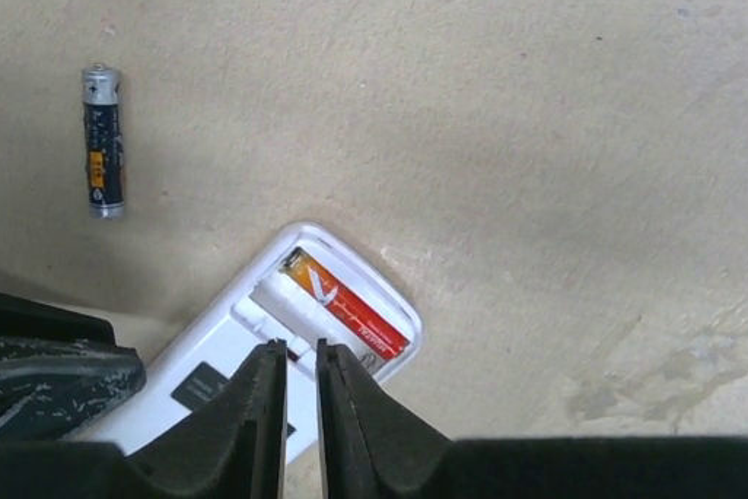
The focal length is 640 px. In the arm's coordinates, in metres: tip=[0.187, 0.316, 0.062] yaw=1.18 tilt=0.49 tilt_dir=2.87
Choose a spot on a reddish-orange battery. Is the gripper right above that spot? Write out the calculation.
Reddish-orange battery: pixel (305, 270)
Where the gripper would land: (311, 292)
Offset right in the picture: about -0.001 m
Offset up in the picture: about 0.006 m
Picture right, in the arm's axes = (cos(yaw), sin(yaw)) = (cos(1.18), sin(1.18)) = (0.381, 0.925)
Picture up, in the arm's axes = (-sin(yaw), cos(yaw)) = (-0.925, 0.381)
Move = offset right * picture right + offset up * picture up = -0.001 * (0.381, 0.925) + 0.006 * (-0.925, 0.381) = (-0.006, 0.001) m
Target = tip + move = (0.187, 0.316) + (-0.006, 0.001) = (0.181, 0.317) m
Distance to move = sqrt((-0.006)^2 + 0.001^2) = 0.006 m
Lined up (within 0.02 m)? 0.006 < 0.02, so yes
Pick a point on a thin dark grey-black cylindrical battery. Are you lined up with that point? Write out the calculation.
Thin dark grey-black cylindrical battery: pixel (104, 129)
Where the gripper would land: (311, 292)
Offset right in the picture: about -0.057 m
Offset up in the picture: about 0.046 m
Picture right, in the arm's axes = (cos(yaw), sin(yaw)) = (cos(1.18), sin(1.18)) = (0.381, 0.925)
Picture up, in the arm's axes = (-sin(yaw), cos(yaw)) = (-0.925, 0.381)
Move = offset right * picture right + offset up * picture up = -0.057 * (0.381, 0.925) + 0.046 * (-0.925, 0.381) = (-0.064, -0.035) m
Target = tip + move = (0.187, 0.316) + (-0.064, -0.035) = (0.123, 0.281) m
Distance to move = sqrt((-0.064)^2 + (-0.035)^2) = 0.073 m
Lined up (within 0.02 m)? 0.073 >= 0.02, so no
